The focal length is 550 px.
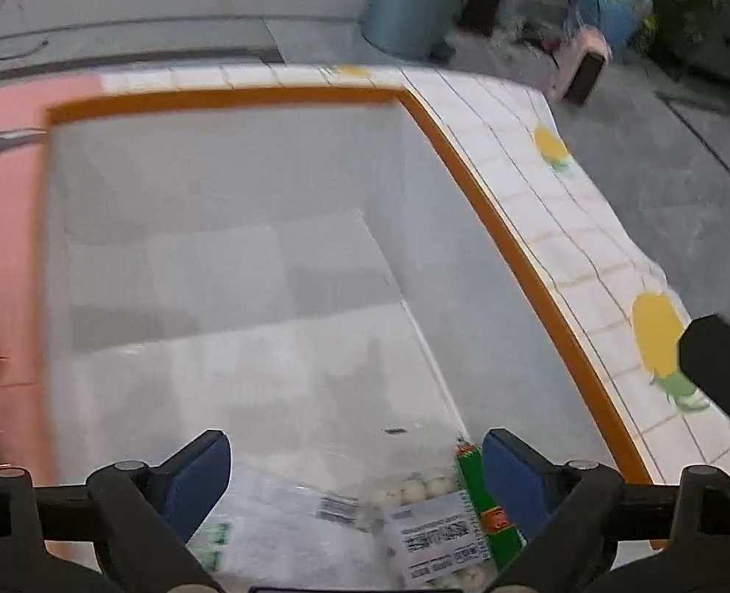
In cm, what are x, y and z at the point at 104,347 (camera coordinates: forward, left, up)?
(28.6, 14.7, -2.9)

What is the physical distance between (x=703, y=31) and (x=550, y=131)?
2.118 m

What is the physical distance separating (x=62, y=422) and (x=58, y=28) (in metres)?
1.376

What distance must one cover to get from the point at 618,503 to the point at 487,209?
19.7 cm

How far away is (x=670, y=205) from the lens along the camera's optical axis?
1.374 metres

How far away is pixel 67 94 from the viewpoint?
411 millimetres

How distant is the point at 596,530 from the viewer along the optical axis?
0.074m

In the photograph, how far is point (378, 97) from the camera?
31.5 cm

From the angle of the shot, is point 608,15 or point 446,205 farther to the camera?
point 608,15

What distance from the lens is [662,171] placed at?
148.4 cm

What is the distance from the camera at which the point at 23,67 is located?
107.1cm

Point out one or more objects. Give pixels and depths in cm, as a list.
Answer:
- orange-rimmed bin (501,231): 25.8 cm

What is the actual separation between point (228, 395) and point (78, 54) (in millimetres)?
1254

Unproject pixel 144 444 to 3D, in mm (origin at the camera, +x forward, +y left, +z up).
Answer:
(261, 114, -76)

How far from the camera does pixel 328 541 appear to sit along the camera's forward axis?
25.5 cm

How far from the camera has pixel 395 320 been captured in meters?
0.348

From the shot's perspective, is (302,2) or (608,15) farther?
(608,15)

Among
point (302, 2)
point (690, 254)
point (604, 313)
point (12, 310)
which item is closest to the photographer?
point (12, 310)
